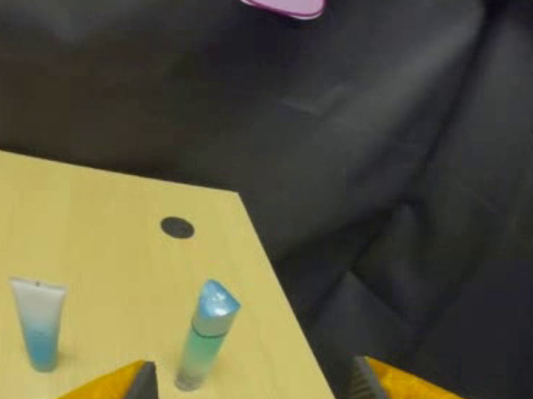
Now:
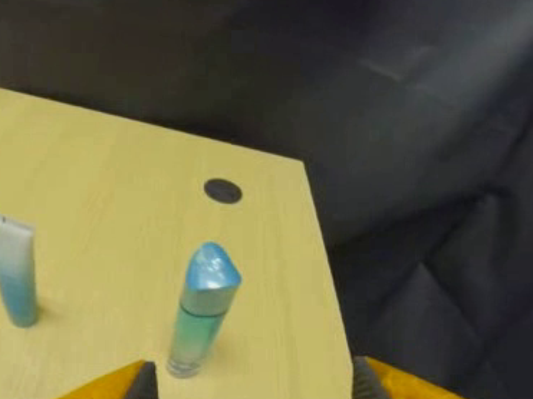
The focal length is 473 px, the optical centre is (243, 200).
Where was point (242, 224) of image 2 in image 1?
[199, 256]
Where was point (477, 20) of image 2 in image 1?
[387, 58]
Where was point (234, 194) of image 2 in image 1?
[188, 229]
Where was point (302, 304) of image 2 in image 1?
[270, 320]
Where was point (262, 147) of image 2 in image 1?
[200, 183]
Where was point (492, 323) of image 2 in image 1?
[420, 318]
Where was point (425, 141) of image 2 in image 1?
[344, 166]
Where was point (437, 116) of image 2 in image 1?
[354, 144]
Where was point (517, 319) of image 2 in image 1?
[443, 311]
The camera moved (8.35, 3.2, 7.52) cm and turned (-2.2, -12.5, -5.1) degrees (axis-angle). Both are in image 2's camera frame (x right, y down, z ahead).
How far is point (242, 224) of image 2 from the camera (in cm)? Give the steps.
In image 1: (199, 256)
Lens distortion: too large to triangulate
Depth ≈ 59.2 cm
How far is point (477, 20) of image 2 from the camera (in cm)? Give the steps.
In image 1: (387, 58)
Lens distortion: too large to triangulate
Depth ≈ 62.5 cm
